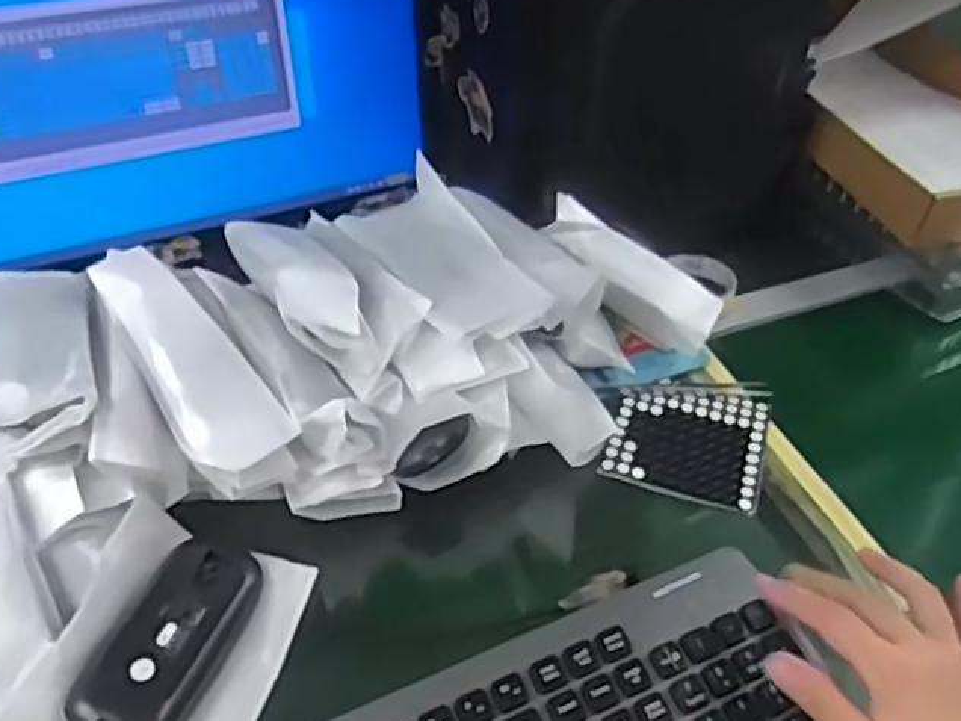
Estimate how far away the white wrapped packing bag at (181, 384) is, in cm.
48.5
